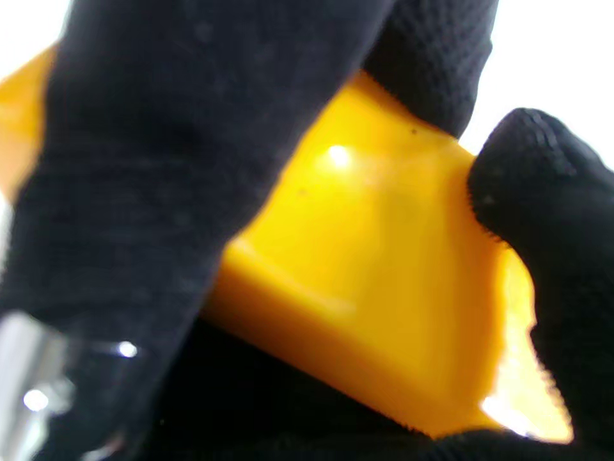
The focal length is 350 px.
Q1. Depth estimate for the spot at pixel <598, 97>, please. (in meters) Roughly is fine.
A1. 0.54 meters

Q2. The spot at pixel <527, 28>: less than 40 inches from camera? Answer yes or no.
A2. yes

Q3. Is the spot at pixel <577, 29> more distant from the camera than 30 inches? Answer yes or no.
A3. no

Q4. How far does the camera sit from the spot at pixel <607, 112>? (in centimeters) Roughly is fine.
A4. 53 centimeters

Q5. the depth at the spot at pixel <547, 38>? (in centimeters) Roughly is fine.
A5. 55 centimeters

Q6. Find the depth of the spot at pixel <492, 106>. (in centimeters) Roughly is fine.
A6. 54 centimeters

